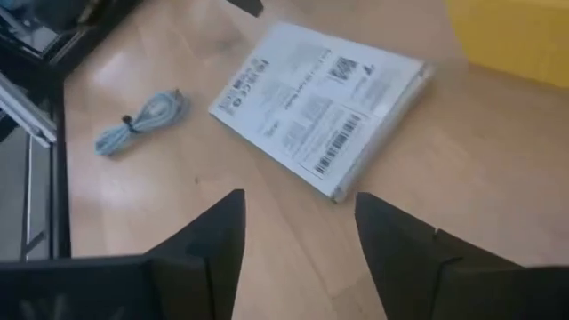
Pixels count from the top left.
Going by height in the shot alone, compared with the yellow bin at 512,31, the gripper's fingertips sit lower.
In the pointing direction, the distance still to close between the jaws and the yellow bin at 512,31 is 2.3 centimetres.
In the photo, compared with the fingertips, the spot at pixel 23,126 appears higher.
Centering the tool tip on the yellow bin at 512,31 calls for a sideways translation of 7.6 centimetres to the right.
